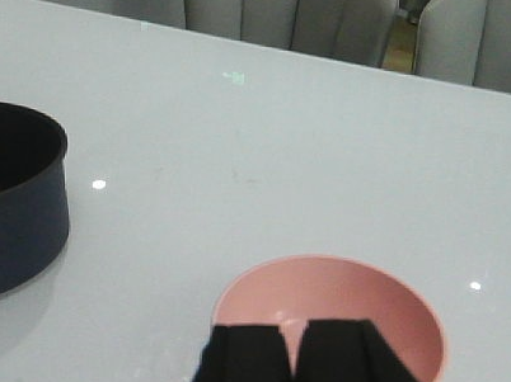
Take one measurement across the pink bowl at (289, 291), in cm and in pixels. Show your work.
True size ~ 13.0 cm
Opposite edges: (222, 295), (441, 332)
Size in pixels = sqrt((441 - 222)**2 + (332 - 295)**2) = 222 px
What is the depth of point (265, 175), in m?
0.613
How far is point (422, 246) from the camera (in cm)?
53.1
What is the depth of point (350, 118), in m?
0.747
